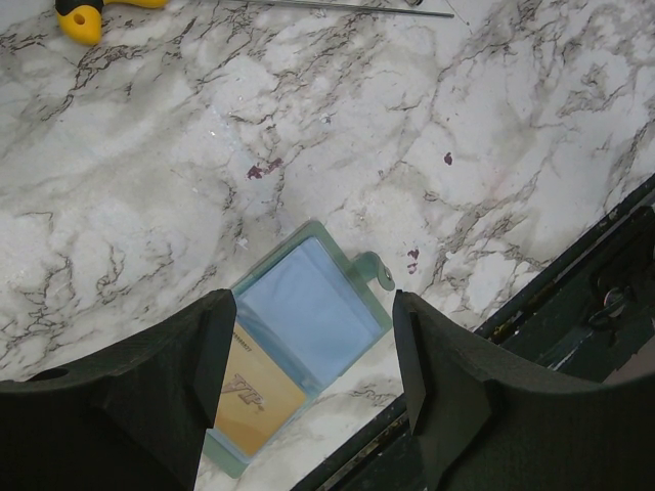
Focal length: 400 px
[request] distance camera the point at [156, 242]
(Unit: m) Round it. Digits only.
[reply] 0.25
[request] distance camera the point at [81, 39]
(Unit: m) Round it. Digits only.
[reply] 0.21
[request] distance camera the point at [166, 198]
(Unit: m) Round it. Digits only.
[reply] 0.25
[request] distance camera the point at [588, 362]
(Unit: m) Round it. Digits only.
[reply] 0.40
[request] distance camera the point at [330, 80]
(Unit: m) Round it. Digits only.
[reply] 0.27
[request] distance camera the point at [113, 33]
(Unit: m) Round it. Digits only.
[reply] 0.22
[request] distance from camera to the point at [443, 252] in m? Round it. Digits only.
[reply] 0.32
